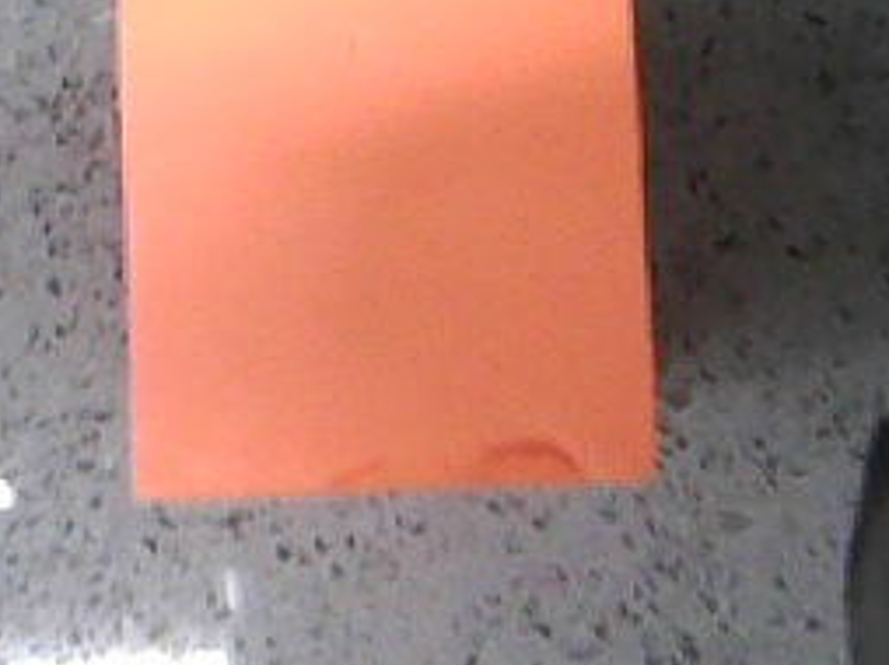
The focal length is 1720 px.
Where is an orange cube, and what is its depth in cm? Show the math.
Position in the image: (386, 222)
Edge pixels: (128, 227), (642, 206)
Size in the image = sqrt((642 - 128)^2 + (227 - 206)^2) = 514 px
Actual size ≈ 5.9 cm
Distance = focal length * actual size / size in the image = 1720 * 5.9 / 514 = 19.7 cm
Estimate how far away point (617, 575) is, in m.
0.252
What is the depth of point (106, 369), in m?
0.252
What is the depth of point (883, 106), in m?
0.260
